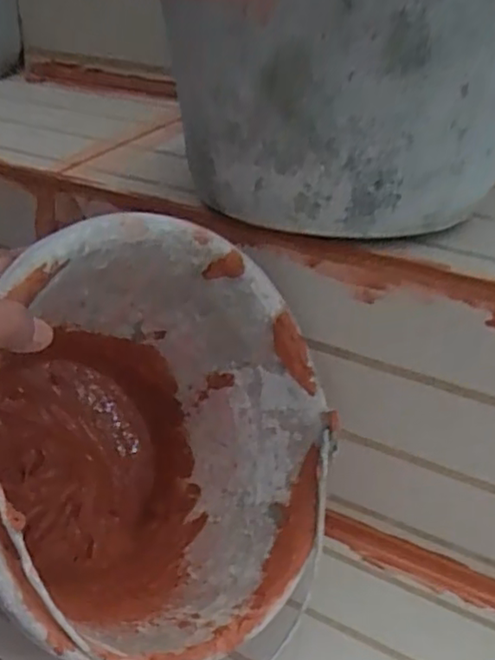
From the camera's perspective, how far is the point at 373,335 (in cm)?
45.0

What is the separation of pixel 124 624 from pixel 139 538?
0.113 meters

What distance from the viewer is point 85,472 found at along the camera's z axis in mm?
462

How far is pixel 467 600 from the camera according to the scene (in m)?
0.475

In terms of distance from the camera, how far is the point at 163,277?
0.413 meters

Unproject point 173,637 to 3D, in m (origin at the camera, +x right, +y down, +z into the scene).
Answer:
(-0.041, 0.179, 0.339)

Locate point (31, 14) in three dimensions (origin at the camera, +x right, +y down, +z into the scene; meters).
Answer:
(-0.258, -0.350, 0.817)

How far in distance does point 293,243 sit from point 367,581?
0.835ft

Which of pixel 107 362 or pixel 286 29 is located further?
pixel 107 362

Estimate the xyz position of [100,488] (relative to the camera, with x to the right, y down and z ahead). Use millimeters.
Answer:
(-113, 121, 469)

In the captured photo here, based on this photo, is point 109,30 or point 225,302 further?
point 109,30

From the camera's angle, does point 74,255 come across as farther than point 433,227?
No

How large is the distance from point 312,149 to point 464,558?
1.010 ft

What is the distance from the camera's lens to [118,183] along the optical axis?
51.6 centimetres

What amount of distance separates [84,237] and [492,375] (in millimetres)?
259

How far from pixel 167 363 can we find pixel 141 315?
0.044m

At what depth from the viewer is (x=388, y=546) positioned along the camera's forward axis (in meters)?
0.502

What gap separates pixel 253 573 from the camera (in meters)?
0.385

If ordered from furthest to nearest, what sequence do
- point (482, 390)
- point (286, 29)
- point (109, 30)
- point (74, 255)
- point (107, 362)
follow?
point (109, 30) → point (107, 362) → point (482, 390) → point (286, 29) → point (74, 255)

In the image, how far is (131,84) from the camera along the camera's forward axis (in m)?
0.766

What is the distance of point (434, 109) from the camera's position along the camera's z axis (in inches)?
15.52

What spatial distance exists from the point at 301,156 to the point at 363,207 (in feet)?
0.156

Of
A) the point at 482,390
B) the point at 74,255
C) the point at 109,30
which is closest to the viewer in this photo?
the point at 74,255
